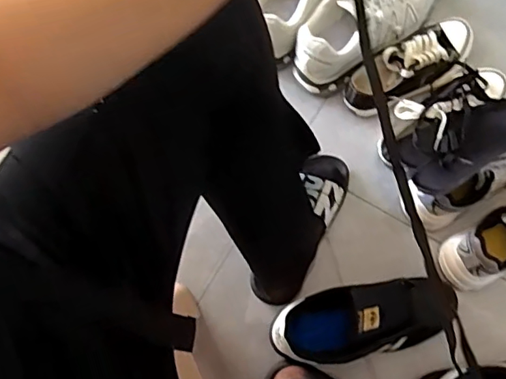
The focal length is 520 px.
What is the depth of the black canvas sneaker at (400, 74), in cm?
89.0
